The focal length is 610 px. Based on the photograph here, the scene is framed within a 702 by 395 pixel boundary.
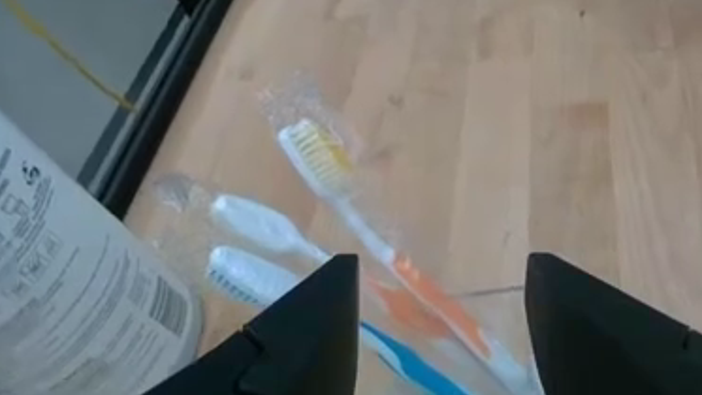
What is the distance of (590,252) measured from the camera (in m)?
0.326

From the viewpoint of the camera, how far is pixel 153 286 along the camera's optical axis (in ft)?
1.112

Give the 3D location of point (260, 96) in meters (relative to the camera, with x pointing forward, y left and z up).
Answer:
(0.500, 0.073, 0.083)

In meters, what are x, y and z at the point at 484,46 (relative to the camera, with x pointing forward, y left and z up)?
(0.448, -0.100, 0.114)

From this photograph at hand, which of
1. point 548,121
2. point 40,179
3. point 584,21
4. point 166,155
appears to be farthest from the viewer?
point 166,155

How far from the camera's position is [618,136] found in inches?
14.26

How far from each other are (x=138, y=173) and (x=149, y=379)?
18.9 cm

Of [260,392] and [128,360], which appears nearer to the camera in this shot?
[260,392]

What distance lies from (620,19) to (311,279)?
0.402 m

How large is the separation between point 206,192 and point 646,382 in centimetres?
41.0

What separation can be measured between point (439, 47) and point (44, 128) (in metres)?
2.062

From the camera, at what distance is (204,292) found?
397 mm

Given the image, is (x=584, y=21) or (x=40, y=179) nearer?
(x=40, y=179)

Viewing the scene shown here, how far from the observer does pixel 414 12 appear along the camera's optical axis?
50.1 centimetres

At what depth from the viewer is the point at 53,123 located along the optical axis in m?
2.186

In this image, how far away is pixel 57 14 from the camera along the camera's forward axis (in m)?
2.727

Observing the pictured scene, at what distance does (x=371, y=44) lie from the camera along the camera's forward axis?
1.620 ft

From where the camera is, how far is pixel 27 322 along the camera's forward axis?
10.92 inches

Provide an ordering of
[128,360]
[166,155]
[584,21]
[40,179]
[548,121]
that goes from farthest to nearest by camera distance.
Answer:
1. [166,155]
2. [584,21]
3. [548,121]
4. [128,360]
5. [40,179]

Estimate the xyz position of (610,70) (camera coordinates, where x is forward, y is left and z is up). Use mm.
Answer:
(393, -173, 85)

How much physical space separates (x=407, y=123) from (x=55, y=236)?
0.779 ft

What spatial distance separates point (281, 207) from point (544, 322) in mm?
332

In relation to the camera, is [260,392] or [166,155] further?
[166,155]
